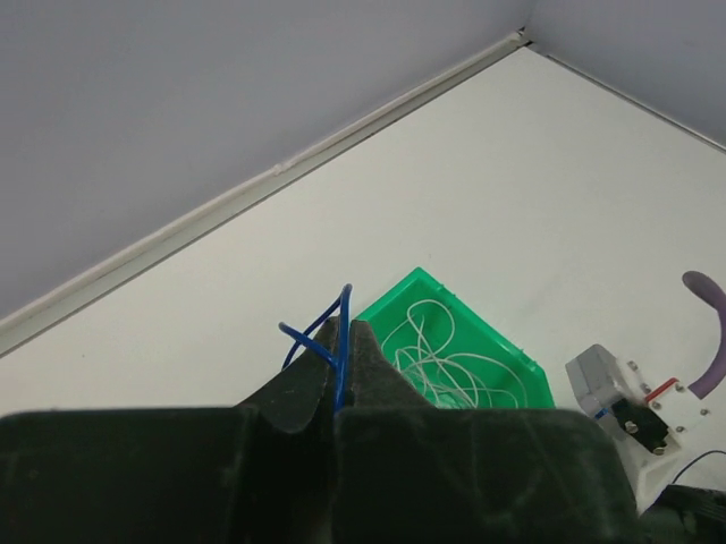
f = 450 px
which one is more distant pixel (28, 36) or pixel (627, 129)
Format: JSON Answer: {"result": "pixel (627, 129)"}
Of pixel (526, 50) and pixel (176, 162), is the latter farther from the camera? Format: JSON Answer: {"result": false}
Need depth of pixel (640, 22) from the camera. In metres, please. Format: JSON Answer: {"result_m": 0.666}
